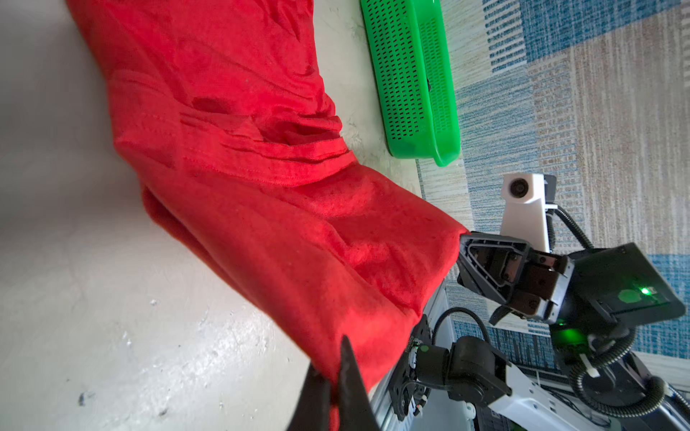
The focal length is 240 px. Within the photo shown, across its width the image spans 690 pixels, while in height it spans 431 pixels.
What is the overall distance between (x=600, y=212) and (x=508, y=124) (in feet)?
0.779

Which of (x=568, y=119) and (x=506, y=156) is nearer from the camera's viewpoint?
(x=568, y=119)

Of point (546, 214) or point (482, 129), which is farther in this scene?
point (482, 129)

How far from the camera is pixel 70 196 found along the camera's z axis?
0.137 meters

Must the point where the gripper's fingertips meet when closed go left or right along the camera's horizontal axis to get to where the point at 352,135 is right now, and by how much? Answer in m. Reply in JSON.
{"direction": "right", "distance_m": 0.032}

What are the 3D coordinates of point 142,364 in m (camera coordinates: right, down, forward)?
(-0.123, 0.094, 0.155)

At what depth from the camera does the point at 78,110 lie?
0.143 m

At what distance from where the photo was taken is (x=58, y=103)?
13.7 centimetres

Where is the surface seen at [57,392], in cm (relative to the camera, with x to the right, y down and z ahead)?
(-14.6, 9.1, 12.7)

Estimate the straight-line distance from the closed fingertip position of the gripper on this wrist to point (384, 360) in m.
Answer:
0.043

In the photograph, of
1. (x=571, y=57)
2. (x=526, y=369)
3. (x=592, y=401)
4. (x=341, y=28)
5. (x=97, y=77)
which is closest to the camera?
(x=97, y=77)

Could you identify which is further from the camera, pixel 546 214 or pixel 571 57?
pixel 571 57

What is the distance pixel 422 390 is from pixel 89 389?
52.7 cm

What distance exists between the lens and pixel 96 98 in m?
0.149

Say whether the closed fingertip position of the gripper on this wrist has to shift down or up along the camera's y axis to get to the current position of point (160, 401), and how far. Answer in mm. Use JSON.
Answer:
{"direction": "down", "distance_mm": 70}

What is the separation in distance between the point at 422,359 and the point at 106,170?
493mm

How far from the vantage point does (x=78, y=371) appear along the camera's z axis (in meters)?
0.134

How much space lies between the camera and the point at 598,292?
261 millimetres

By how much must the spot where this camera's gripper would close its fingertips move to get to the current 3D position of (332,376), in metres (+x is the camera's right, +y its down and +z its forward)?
(0.001, -0.003, -0.021)

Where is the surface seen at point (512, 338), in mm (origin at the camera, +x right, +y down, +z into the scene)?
(478, 322, 640)

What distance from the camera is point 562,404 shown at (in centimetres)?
35.7

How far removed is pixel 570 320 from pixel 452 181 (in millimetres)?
389

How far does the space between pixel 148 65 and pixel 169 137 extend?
5.0 cm

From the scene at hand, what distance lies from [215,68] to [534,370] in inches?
35.35

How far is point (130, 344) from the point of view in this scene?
0.152 meters

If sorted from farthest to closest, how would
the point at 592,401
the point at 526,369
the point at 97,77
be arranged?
the point at 526,369, the point at 592,401, the point at 97,77

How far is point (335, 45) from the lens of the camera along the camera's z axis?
14.44 inches
